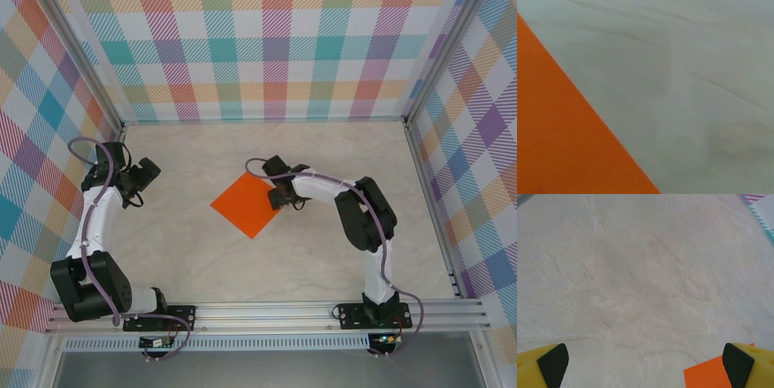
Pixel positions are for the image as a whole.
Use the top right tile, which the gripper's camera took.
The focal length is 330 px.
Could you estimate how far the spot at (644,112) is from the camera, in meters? 0.099 m
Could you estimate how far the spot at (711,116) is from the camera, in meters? 0.100 m
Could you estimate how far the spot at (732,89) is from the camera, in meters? 0.100 m
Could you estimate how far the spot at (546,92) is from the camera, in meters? 0.096 m
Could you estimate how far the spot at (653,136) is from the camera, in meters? 0.100 m
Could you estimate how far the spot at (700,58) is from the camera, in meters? 0.098 m
